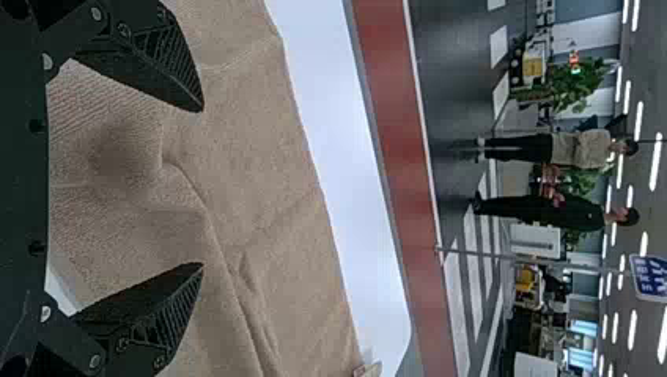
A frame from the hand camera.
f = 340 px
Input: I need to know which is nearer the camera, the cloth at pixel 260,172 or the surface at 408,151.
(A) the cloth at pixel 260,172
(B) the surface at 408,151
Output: A
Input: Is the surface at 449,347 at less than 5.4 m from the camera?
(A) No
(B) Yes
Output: B
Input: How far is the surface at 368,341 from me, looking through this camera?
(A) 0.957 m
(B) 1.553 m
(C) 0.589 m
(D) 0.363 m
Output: C
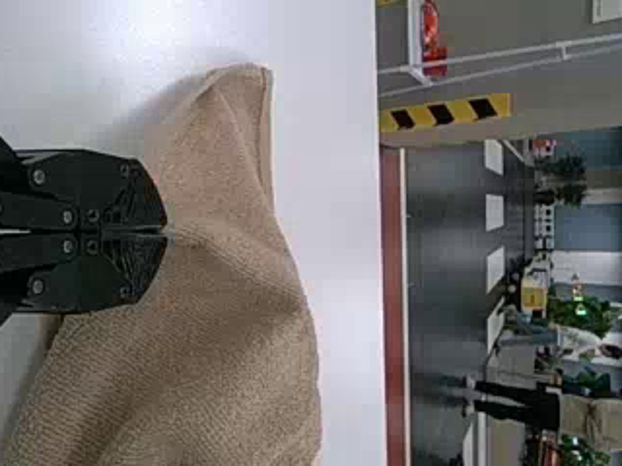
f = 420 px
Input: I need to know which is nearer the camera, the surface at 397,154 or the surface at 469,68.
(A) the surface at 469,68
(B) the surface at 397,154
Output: A
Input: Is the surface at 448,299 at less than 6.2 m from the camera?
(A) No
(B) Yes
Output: B
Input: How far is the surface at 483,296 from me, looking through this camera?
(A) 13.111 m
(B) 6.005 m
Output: B
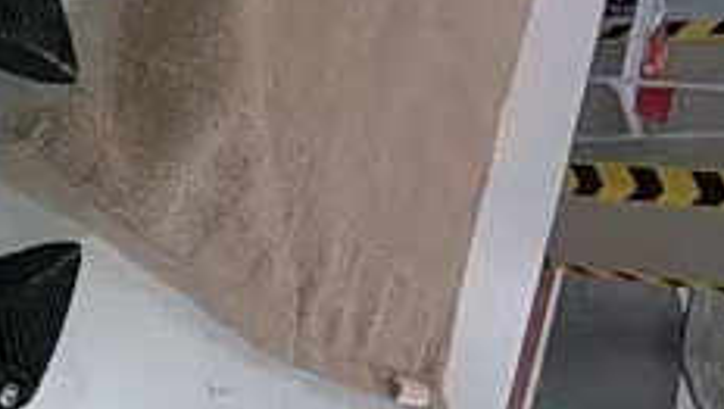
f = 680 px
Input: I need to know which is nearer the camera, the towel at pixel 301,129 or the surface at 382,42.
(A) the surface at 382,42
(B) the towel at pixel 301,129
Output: B
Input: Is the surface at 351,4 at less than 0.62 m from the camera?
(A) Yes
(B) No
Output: A
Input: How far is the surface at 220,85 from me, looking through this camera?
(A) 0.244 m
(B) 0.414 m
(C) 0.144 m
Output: A
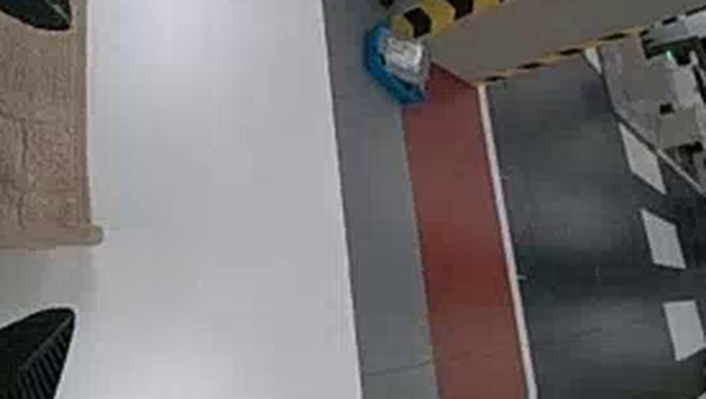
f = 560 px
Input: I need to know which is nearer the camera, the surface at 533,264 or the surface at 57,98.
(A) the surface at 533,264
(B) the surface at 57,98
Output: B
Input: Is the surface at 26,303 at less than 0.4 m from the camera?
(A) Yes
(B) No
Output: A
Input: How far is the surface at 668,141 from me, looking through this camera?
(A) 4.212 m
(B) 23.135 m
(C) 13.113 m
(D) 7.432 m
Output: D
